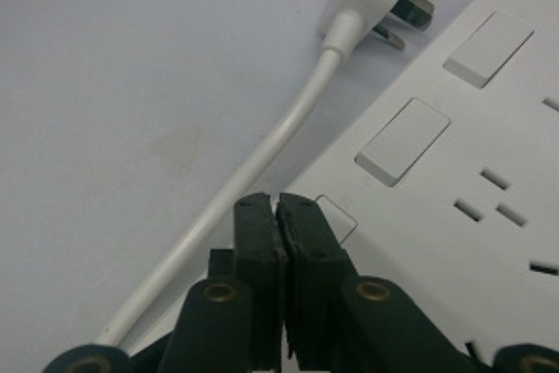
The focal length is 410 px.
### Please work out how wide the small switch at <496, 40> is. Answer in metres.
0.014 m

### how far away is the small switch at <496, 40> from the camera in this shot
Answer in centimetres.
13.1 cm

